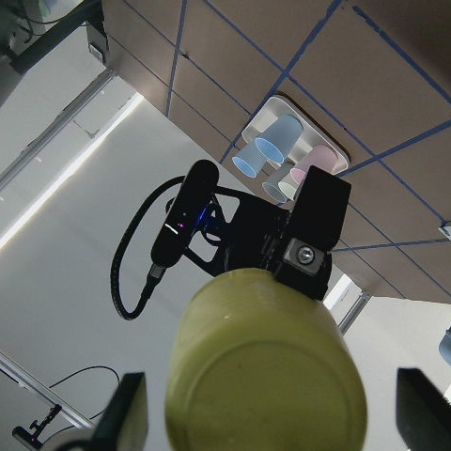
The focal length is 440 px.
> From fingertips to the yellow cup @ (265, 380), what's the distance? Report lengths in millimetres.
27 millimetres
